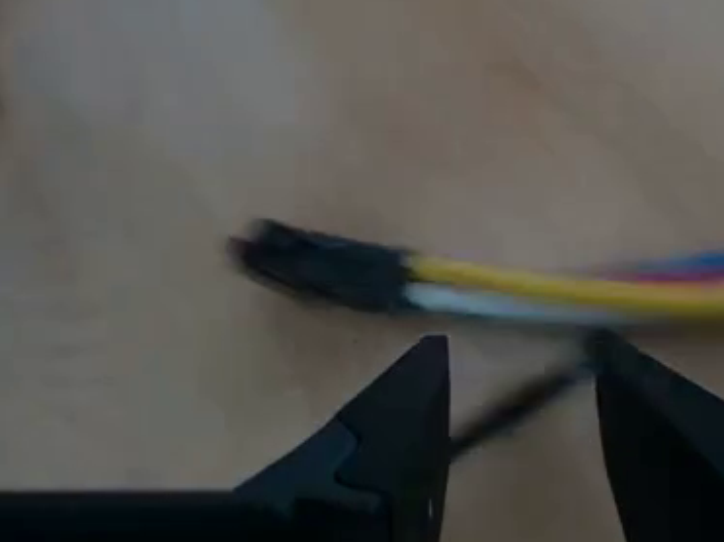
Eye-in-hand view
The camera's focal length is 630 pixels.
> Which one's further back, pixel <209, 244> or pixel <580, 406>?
pixel <209, 244>
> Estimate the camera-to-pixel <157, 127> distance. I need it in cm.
19.4cm
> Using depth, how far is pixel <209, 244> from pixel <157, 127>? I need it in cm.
4.4cm
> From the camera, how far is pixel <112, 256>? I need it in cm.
18.8cm
